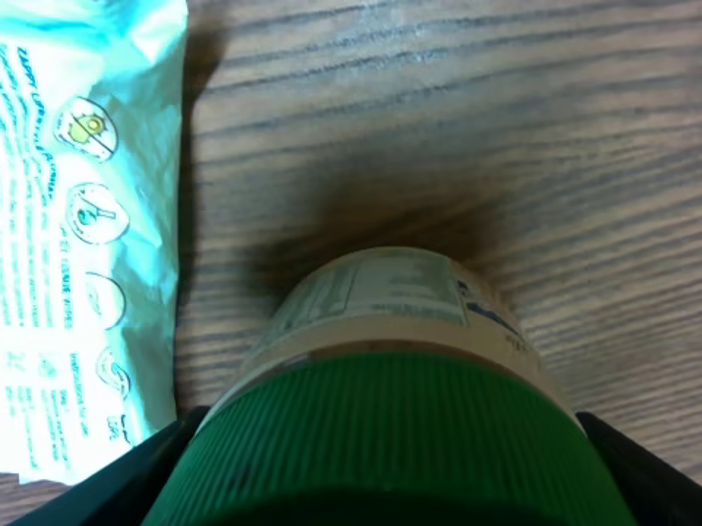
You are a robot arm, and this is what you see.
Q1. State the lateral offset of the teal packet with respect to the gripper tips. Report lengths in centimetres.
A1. Left: 6.2 cm

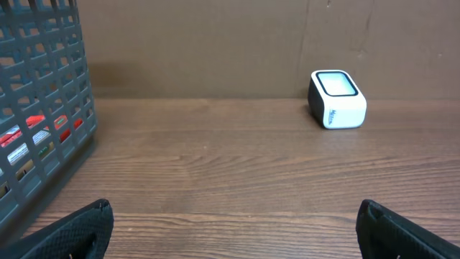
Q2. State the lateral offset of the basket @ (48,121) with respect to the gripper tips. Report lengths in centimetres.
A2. Left: 23.4 cm

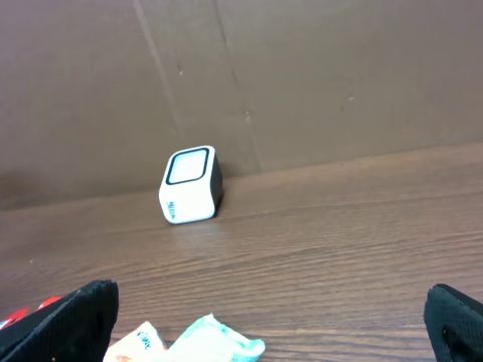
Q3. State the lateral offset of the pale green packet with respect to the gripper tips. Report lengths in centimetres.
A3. Left: 5.4 cm

